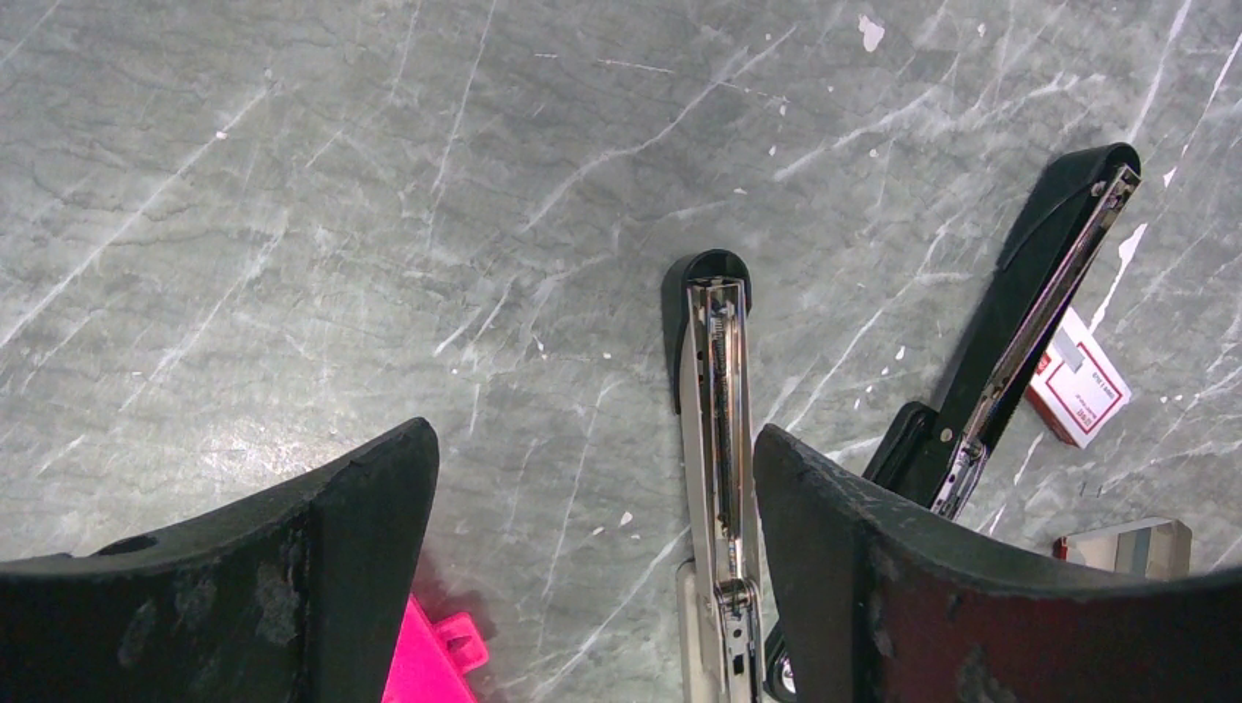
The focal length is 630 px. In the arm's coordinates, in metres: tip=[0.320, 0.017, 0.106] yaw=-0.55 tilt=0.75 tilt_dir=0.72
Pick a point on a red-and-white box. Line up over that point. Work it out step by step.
Red-and-white box: at (1075, 391)
Where the gripper would land: (535, 355)
Error right in the picture ≈ 0.259 m
Error up in the picture ≈ -0.025 m
Picture right, in the arm's axes = (cos(yaw), sin(yaw)) = (cos(-0.55), sin(-0.55)) = (0.853, -0.523)
Picture up, in the arm's axes = (-sin(yaw), cos(yaw)) = (0.523, 0.853)
Move = error right · picture right + error up · picture up = 0.259 · (0.853, -0.523) + (-0.025) · (0.523, 0.853) = (0.208, -0.157) m
Target = tip + move = (0.320, 0.017) + (0.208, -0.157) = (0.528, -0.140) m
Length of the move = √(0.208² + (-0.157)²) = 0.261 m
Lined up to begin with (within 0.02 m)? 0.261 ≥ 0.02, so no
